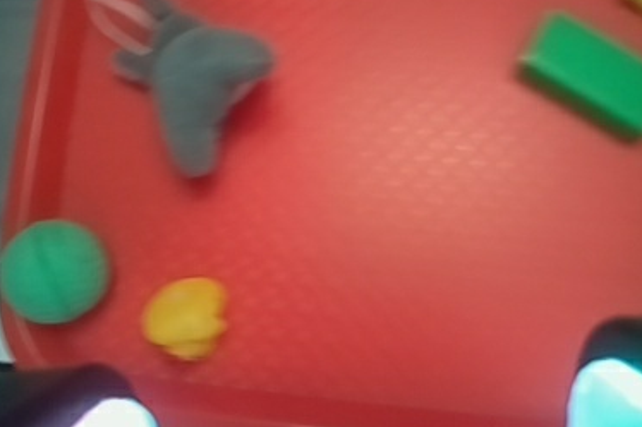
For the red tray seen at (421,232) and the green ball seen at (54,270), which is farther from the camera?
red tray
What's the grasp width for the green ball seen at (54,270) in cm? Number only.
4
open gripper how much for the small glossy yellow rubber duck seen at (184,314) in cm? Number only.
3
From the green ball seen at (54,270), how far is the small glossy yellow rubber duck seen at (184,314) in cm? Number only.
5
